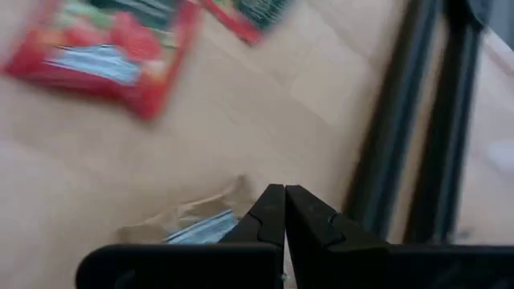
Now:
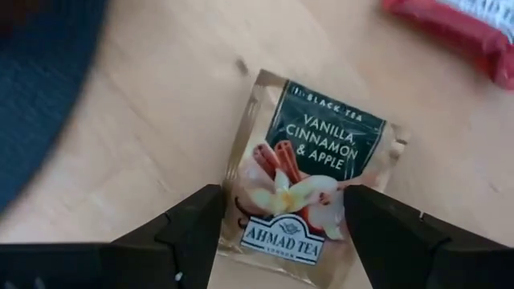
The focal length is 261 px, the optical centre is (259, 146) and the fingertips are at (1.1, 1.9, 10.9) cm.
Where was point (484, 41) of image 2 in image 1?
[101, 86]
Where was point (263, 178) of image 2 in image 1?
out of view
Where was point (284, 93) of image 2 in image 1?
out of view
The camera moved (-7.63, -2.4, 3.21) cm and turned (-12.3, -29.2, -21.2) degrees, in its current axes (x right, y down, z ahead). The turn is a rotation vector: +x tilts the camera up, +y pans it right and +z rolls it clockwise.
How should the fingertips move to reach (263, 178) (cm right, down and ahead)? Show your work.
Match in image 1: out of view, so can't triangulate
Depth ≈ 9.9 cm
Right of the camera = (x - centre x) · depth / focal length = (263 - 259) · 9.9 / 261 = 0.2 cm
Down from the camera = (y - centre y) · depth / focal length = (178 - 146) · 9.9 / 261 = 1.2 cm
From the fingertips = (right, down, depth) - fingertips = (0.2, 1.2, 9.9) - (1.1, 1.9, 10.9) = (-0.9, -0.7, -1.0) cm
Would the fingertips close on that exact spot? yes
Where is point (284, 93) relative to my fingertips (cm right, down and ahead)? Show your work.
Match in image 1: out of view, so can't triangulate
Depth ≈ 9.5 cm
Right of the camera = (x - centre x) · depth / focal length = (284 - 259) · 9.5 / 261 = 0.9 cm
Down from the camera = (y - centre y) · depth / focal length = (93 - 146) · 9.5 / 261 = -1.9 cm
From the fingertips = (right, down, depth) - fingertips = (0.9, -1.9, 9.5) - (1.1, 1.9, 10.9) = (-0.2, -3.8, -1.4) cm
Would the fingertips close on that exact spot? no
